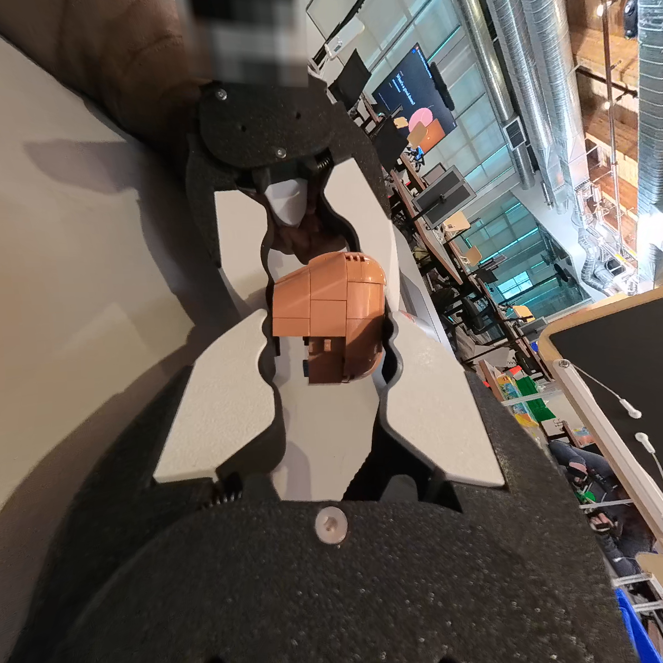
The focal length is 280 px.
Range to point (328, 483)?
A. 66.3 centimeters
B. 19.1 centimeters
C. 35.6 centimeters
B.

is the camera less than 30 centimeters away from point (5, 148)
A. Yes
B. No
A.

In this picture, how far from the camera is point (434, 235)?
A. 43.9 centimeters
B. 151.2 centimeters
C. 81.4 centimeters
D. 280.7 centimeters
D.

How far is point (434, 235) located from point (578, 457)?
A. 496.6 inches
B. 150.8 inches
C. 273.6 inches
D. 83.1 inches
D.

